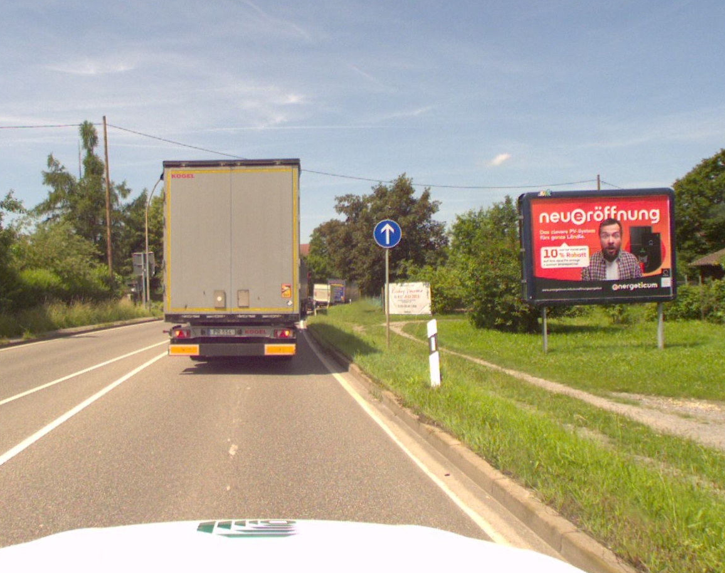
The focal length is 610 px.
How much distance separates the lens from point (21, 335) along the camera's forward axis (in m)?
19.4

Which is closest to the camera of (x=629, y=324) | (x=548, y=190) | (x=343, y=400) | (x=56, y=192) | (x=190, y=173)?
(x=343, y=400)

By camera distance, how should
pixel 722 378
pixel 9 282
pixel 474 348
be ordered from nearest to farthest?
pixel 722 378 < pixel 474 348 < pixel 9 282

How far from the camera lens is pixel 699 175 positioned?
59142mm

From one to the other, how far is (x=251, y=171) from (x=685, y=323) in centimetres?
1999

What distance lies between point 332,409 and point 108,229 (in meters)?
36.1

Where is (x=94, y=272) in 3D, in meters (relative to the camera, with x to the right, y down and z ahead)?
(-15.63, -0.83, 32.88)

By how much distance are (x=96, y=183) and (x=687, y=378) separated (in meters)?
40.3

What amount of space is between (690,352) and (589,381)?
503cm

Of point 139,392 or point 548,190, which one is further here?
point 548,190

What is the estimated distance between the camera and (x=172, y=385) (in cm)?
965

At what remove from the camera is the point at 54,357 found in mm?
13297

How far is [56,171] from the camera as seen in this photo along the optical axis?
39446mm

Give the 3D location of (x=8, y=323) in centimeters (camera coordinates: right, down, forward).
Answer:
(-1217, 128, 1887)

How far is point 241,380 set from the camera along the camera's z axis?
1039 centimetres

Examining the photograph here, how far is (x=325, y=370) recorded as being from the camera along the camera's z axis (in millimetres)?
12039

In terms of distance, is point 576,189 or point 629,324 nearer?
point 576,189

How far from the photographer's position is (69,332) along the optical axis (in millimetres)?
20762

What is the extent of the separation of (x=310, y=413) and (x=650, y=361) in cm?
959

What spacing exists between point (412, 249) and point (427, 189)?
379cm

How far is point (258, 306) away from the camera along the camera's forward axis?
36.8 feet

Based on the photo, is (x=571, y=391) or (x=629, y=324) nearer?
(x=571, y=391)

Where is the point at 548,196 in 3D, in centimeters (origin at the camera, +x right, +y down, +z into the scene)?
(439, -222, 1654)
